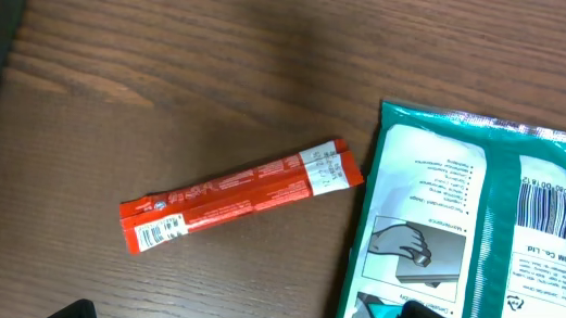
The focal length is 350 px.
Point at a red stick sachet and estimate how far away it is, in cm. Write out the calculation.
Location: (241, 195)
Opposite edges: (123, 230), (354, 158)
Size in pixels = √((354 − 123)² + (230 − 158)²) = 242 px
Real size ≈ 15.7 cm
Depth = focal length × real size / size in pixels = 350 × 15.7 / 242 = 22.7 cm
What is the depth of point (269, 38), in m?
0.247
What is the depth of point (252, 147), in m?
0.240
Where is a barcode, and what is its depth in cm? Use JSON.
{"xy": [551, 206], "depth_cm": 20.3}
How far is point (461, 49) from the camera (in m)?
0.250
